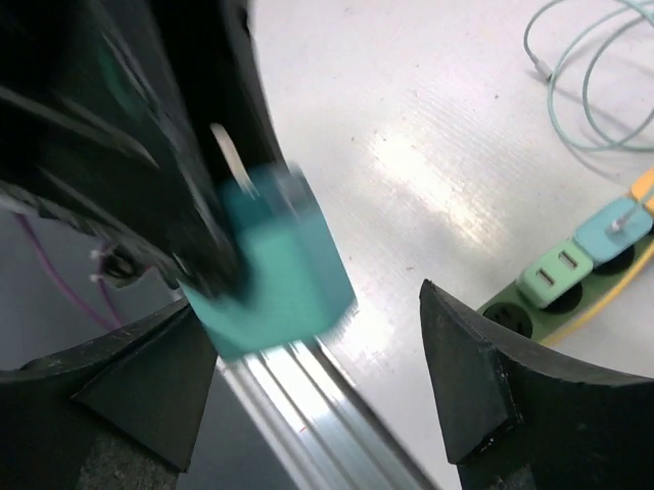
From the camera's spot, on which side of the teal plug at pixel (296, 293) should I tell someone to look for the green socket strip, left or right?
right
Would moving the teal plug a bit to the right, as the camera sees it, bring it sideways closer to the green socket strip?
yes
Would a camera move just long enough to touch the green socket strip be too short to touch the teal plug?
no
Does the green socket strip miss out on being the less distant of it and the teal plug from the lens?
yes
